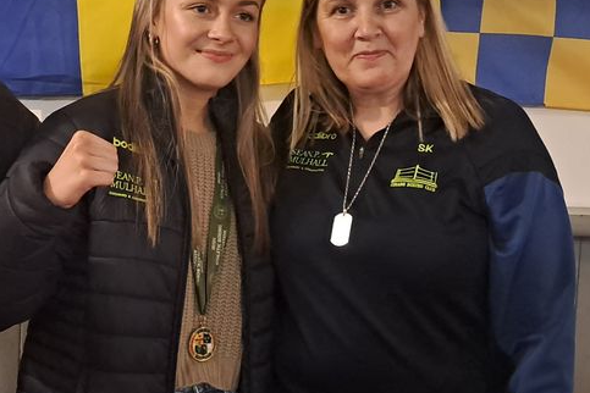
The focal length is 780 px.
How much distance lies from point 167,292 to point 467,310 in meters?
0.51

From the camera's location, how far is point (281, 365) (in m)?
1.36

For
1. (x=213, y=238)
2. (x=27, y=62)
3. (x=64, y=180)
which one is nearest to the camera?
(x=64, y=180)

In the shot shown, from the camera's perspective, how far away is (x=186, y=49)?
48.3 inches

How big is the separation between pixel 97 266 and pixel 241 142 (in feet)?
1.12

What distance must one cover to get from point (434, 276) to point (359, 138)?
28cm

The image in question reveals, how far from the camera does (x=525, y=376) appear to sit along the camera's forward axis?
1.34 meters

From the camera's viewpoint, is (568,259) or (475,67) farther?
(475,67)

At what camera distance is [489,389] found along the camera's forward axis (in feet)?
4.57

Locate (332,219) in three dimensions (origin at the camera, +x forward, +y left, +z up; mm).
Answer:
(1333, -61, -38)

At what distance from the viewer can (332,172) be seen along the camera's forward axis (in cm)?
139

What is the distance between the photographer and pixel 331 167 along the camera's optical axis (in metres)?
1.39

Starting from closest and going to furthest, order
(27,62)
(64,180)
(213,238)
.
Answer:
(64,180), (213,238), (27,62)

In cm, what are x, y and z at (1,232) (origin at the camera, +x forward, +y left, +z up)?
(105, 41, -5)

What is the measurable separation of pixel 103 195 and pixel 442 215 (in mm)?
552

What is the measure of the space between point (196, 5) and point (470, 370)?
754 mm

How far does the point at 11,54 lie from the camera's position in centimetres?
182

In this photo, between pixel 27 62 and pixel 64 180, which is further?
pixel 27 62

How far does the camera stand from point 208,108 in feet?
4.42

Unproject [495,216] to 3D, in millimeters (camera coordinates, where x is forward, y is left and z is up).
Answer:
(1319, -319, -32)

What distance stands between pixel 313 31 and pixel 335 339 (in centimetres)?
58

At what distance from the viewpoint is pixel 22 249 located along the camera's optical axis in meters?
1.05

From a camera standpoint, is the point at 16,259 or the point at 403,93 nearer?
the point at 16,259
